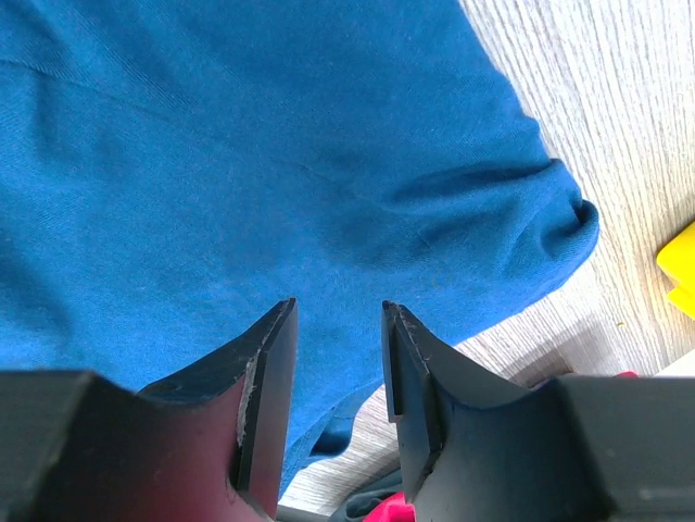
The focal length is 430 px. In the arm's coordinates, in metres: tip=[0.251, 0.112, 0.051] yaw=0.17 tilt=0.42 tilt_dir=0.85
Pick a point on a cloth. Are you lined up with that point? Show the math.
Cloth: pixel (213, 160)
Spot straight below the gripper: (321, 271)
Offset right in the picture ≈ -0.033 m
Offset up in the picture ≈ 0.050 m
Picture right, in the arm's axes = (cos(yaw), sin(yaw)) = (cos(0.17), sin(0.17)) = (0.986, 0.169)
Picture up, in the arm's axes = (-sin(yaw), cos(yaw)) = (-0.169, 0.986)
Move = offset right × picture right + offset up × picture up = -0.033 × (0.986, 0.169) + 0.050 × (-0.169, 0.986) = (-0.041, 0.044) m
New position = tip + move = (0.251, 0.112) + (-0.041, 0.044) = (0.210, 0.156) m
Length of the move = √((-0.041)² + 0.044²) = 0.060 m
Lined up (within 0.02 m)? 0.060 ≥ 0.02, so no
